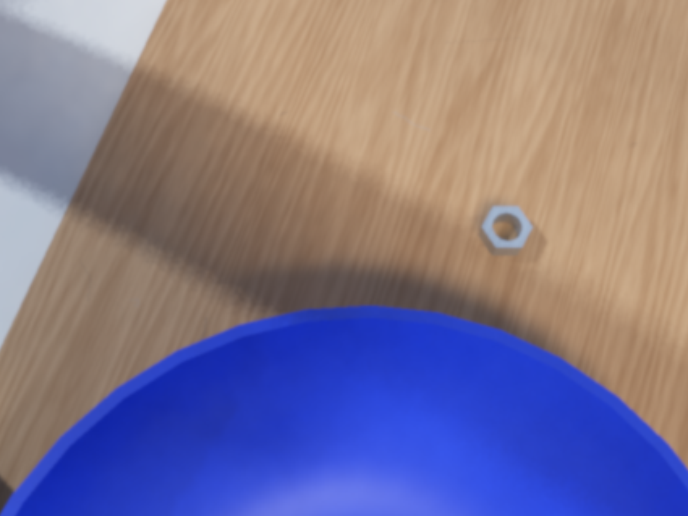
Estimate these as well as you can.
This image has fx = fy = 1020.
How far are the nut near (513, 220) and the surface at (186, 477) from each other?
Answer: About 117 mm.
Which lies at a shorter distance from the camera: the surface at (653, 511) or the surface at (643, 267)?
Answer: The surface at (653, 511).
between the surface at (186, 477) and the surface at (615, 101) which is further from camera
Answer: The surface at (615, 101).
